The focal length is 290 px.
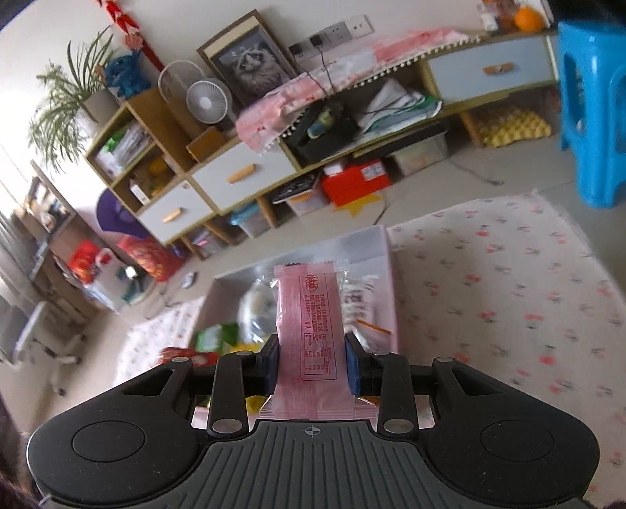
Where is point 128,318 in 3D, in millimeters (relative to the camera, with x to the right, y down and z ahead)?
(-1094, 283, 1471)

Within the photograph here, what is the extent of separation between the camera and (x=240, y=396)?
0.225 feet

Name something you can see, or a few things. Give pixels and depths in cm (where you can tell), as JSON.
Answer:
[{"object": "box", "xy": [387, 282]}, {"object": "pink snack packet", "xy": [311, 337], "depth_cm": 12.5}]

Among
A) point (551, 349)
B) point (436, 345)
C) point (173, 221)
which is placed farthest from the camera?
point (173, 221)

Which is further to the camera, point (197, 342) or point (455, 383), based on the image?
point (197, 342)

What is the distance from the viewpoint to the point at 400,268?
30.9cm

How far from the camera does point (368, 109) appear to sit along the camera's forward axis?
82.9cm

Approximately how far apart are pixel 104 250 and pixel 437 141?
181.2 centimetres

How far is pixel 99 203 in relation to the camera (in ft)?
3.683

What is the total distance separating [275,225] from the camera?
1190 millimetres

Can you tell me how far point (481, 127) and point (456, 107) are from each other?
20.8 cm

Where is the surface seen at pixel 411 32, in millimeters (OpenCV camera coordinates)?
(310, -757, 662)

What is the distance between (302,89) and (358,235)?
71.5cm

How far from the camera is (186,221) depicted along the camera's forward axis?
3.771 ft

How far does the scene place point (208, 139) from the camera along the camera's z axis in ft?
3.033

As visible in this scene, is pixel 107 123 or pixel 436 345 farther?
pixel 107 123

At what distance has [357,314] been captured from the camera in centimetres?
26.3

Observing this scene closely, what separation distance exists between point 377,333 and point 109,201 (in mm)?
1438
